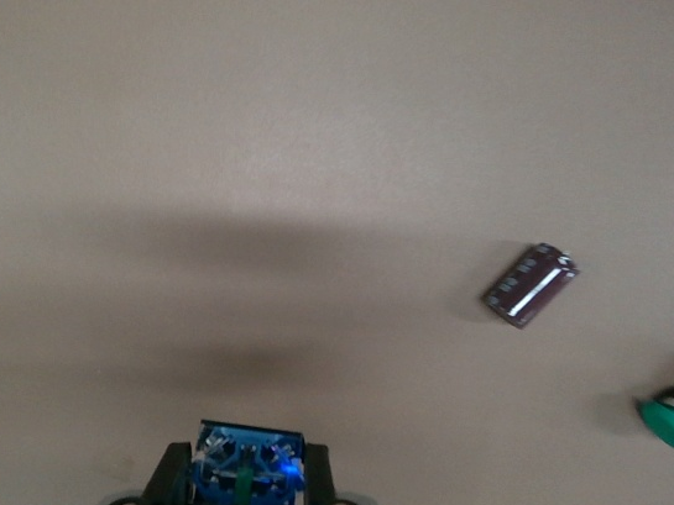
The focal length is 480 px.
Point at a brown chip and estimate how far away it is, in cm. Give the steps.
Location: (531, 284)
Edges: (498, 315), (561, 252)
Span in pixels = sqrt((561 - 498)^2 + (315 - 252)^2) = 89 px
Real span ≈ 5.3 cm
Depth = focal length * real span / span in pixels = 480 * 5.3 / 89 = 28.6 cm
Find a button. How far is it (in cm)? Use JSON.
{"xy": [244, 459], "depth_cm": 15.0}
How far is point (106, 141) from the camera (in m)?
0.310
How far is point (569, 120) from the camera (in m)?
0.301
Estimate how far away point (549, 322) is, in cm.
32.7
